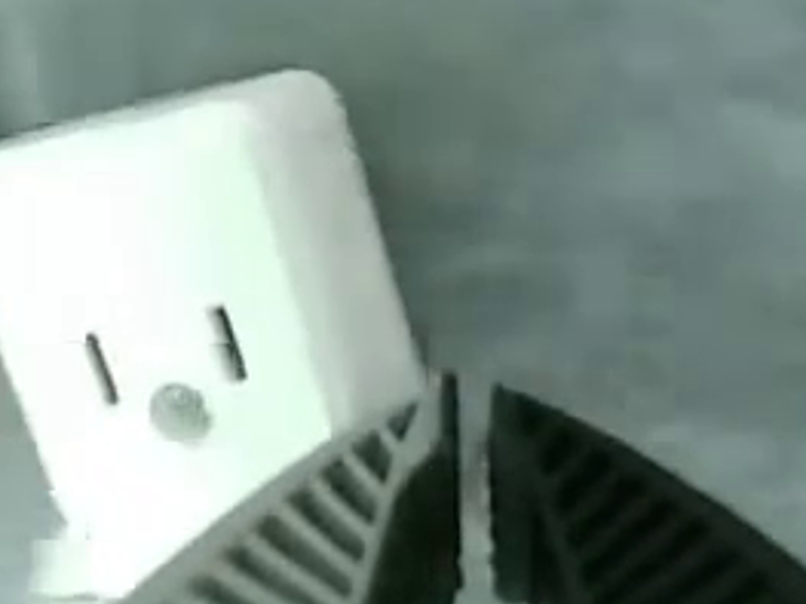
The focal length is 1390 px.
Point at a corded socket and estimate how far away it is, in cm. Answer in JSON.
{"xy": [179, 265], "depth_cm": 11.8}
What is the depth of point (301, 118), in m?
0.117
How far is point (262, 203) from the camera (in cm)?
11.5
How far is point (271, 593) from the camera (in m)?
0.095
